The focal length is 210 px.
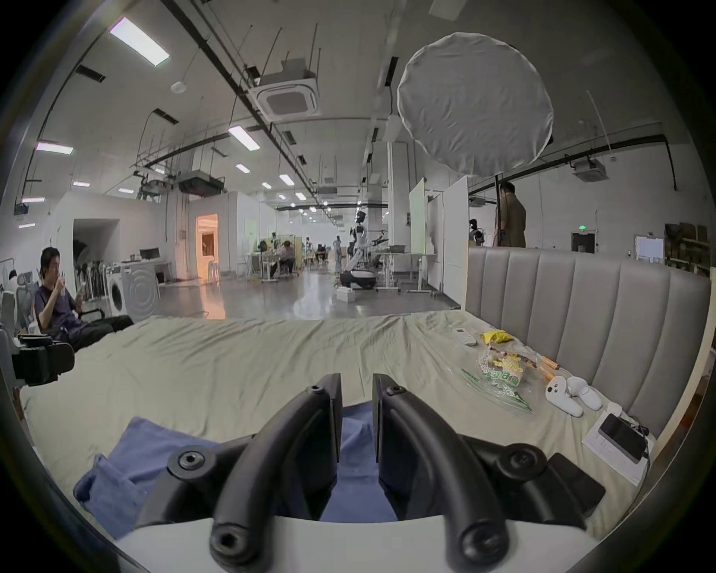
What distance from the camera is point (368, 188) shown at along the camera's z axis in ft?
21.67

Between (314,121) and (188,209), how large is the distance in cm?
514.8

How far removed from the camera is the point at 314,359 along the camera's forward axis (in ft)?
2.08

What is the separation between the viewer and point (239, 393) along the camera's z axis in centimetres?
43.5

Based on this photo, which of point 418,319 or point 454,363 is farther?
point 418,319

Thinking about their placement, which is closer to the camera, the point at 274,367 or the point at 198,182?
the point at 274,367

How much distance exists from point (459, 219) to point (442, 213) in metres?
0.73

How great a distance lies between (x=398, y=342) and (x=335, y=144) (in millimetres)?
6927

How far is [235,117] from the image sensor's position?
322.4 cm

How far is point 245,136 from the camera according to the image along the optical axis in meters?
3.35

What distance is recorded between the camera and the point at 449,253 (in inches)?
119.59

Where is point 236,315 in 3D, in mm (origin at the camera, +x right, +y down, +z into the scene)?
(-1706, 397, 2654)

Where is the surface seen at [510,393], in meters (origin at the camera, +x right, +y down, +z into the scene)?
(0.365, 0.256, 0.378)

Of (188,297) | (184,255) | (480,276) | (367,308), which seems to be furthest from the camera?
(184,255)

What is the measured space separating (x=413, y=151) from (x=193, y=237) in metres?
7.51

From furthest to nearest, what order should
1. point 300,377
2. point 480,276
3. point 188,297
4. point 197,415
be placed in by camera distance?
point 188,297 > point 480,276 > point 300,377 > point 197,415

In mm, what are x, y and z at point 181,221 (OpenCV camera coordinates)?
(-5914, -2206, 5252)

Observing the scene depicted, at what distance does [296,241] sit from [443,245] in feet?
14.81

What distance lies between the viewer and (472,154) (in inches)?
35.63

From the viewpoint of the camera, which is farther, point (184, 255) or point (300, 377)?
point (184, 255)

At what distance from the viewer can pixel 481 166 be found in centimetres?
92.5

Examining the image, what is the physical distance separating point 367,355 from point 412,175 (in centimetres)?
594.8

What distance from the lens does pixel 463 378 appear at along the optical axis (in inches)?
19.64
